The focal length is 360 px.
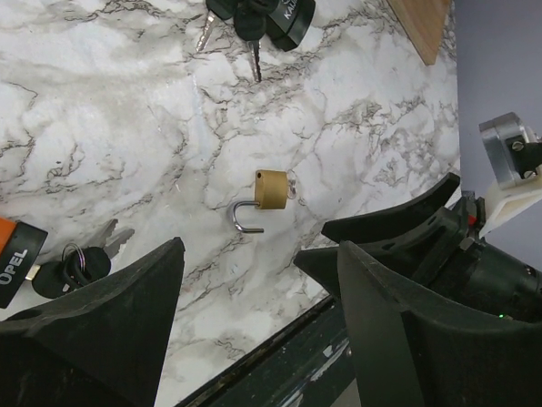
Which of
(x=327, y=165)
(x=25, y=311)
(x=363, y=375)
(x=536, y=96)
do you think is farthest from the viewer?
(x=536, y=96)

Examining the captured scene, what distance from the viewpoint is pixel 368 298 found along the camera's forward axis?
0.329ft

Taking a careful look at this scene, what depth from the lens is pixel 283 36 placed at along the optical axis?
324 millimetres

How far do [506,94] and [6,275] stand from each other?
78.7 centimetres

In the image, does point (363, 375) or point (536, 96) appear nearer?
point (363, 375)

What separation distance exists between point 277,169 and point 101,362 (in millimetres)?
289

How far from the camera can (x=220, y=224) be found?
312 mm

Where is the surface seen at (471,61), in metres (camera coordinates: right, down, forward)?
(0.390, -0.276, 0.681)

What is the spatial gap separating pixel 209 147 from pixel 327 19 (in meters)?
0.22

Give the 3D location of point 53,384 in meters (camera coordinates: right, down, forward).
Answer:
(-0.039, 0.032, 0.063)

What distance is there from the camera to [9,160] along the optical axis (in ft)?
0.68

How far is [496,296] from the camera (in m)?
0.23

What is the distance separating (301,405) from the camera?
400mm

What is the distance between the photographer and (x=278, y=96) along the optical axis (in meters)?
0.35

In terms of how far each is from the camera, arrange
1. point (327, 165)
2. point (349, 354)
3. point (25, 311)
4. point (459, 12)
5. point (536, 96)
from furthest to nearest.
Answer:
point (459, 12), point (536, 96), point (349, 354), point (327, 165), point (25, 311)

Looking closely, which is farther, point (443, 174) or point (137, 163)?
point (443, 174)

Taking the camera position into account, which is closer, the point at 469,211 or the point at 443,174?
the point at 469,211

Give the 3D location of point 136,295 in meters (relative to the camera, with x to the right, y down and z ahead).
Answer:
(-0.037, 0.025, 0.098)

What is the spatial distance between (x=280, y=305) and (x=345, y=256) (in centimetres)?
25.5

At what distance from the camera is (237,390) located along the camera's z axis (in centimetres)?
33.9

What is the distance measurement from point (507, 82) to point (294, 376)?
642 millimetres

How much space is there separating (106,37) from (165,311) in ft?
0.66

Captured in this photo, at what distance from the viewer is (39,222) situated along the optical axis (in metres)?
0.22
